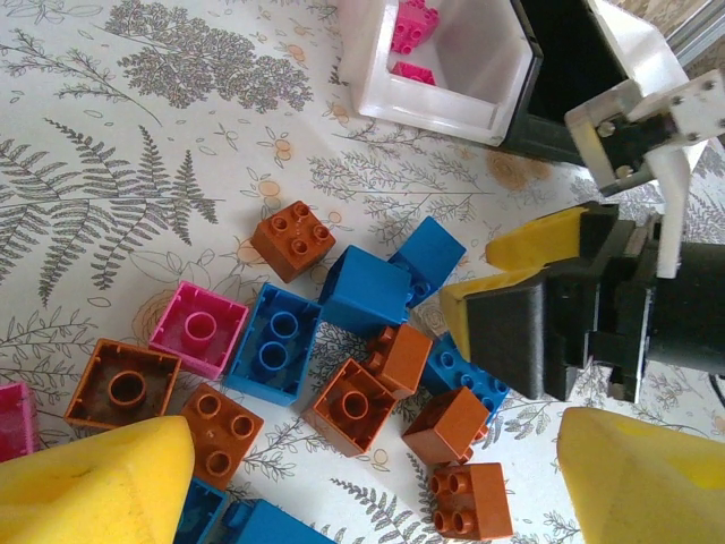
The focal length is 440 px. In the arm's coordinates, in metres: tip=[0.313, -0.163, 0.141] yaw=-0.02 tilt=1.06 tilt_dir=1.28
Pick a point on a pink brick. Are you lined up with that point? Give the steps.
Pink brick: at (202, 329)
Where the gripper would land if it went straight down: (251, 488)
Error right in the picture ≈ -0.033 m
Error up in the picture ≈ 0.061 m
Picture right, in the arm's axes = (cos(yaw), sin(yaw)) = (cos(-0.02), sin(-0.02)) = (1.000, -0.020)
Picture up, in the arm's axes = (-sin(yaw), cos(yaw)) = (0.020, 1.000)
Move = error right × picture right + error up × picture up = -0.033 × (1.000, -0.020) + 0.061 × (0.020, 1.000) = (-0.032, 0.062) m
Target = tip + move = (0.313, -0.163) + (-0.032, 0.062) = (0.281, -0.101) m
Length of the move = √((-0.032)² + 0.062²) = 0.070 m
Lined up (within 0.02 m)? 0.070 ≥ 0.02, so no
